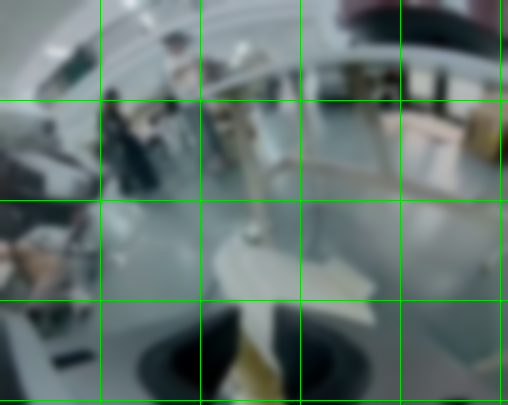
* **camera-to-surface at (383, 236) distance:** 0.7 m.
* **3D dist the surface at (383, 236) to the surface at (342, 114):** 2.9 m.
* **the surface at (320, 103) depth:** 4.0 m.
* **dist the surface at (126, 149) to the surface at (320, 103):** 4.5 m.
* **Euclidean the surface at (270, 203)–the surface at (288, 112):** 3.8 m.
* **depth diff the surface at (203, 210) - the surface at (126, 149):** -0.7 m.
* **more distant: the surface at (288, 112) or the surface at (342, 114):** The surface at (288, 112).
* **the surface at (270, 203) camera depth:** 1.2 m.
